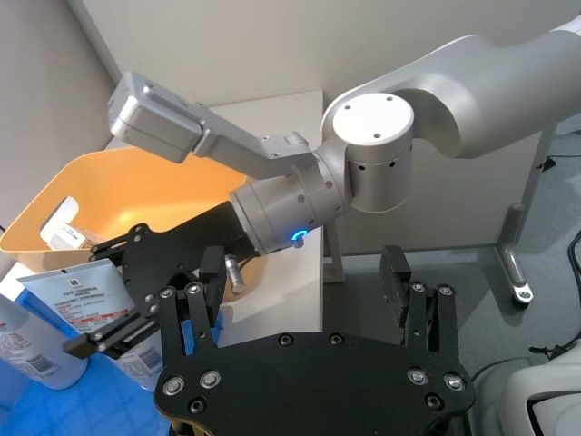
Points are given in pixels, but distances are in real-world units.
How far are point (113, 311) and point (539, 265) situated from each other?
1.619 m

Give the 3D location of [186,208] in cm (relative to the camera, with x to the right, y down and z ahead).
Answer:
(-16.0, -1.5, 55.2)

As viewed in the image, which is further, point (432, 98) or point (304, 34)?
point (304, 34)

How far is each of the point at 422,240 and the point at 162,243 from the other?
128.5 centimetres

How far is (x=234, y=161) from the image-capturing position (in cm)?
20.2

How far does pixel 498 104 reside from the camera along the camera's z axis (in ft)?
0.829

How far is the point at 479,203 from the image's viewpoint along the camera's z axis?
1230mm

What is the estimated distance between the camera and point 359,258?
1583 millimetres

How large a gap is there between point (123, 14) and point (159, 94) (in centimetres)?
80.4

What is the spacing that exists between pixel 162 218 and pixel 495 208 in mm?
1145

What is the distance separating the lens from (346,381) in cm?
11.1

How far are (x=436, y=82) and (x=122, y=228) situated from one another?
0.502m

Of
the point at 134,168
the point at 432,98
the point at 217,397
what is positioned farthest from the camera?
the point at 134,168

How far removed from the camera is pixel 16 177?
61.5 cm

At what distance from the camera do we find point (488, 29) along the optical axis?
2.669 ft

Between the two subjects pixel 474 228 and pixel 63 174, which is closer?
pixel 63 174

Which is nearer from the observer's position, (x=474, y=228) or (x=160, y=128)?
(x=160, y=128)

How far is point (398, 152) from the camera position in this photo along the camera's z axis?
235 millimetres

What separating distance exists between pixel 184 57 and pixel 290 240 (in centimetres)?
77.1

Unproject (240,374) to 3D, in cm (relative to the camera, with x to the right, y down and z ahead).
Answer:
(-1.6, 5.0, 11.5)

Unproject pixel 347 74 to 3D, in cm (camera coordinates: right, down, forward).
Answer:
(14.4, -36.1, 89.4)

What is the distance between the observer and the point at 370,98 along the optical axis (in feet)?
0.828

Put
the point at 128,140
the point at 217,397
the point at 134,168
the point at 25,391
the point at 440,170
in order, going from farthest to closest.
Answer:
the point at 440,170
the point at 134,168
the point at 25,391
the point at 128,140
the point at 217,397
